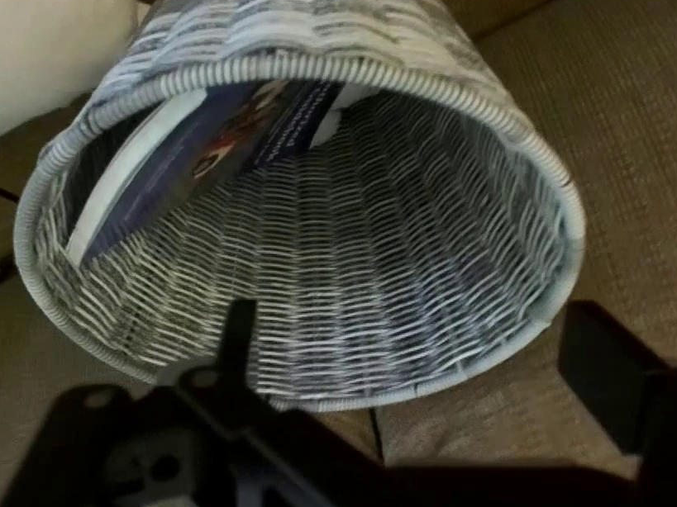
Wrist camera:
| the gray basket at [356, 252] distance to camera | 47.3 cm |
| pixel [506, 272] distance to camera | 36.8 cm |
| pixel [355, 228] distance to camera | 48.5 cm |
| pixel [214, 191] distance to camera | 48.7 cm |
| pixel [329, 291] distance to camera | 46.0 cm |
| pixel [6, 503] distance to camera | 8.2 cm |
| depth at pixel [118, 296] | 37.0 cm |
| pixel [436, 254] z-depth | 43.2 cm |
